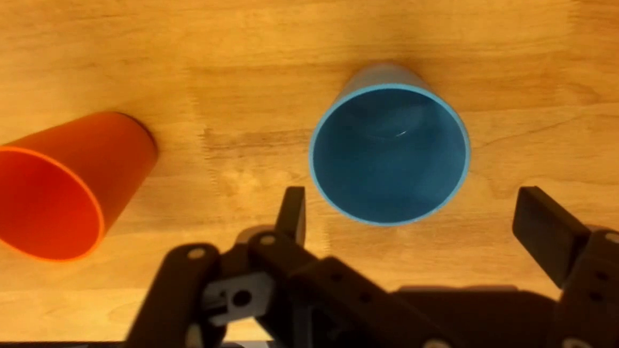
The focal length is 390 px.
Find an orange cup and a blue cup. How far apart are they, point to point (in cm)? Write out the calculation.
Orange cup: pixel (77, 167), depth: about 21.3 cm
Blue cup: pixel (390, 143), depth: about 26.9 cm
Difference in the image plane: about 17.8 cm
Depth difference = 26.9 - 21.3 = 5.6 cm
Distance = sqrt(difference in the image plane^2 + depth difference^2) = sqrt(17.8^2 + 5.6^2) = 18.7 cm
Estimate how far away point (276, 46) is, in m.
0.25
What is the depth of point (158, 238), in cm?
33.4
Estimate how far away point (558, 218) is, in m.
0.13
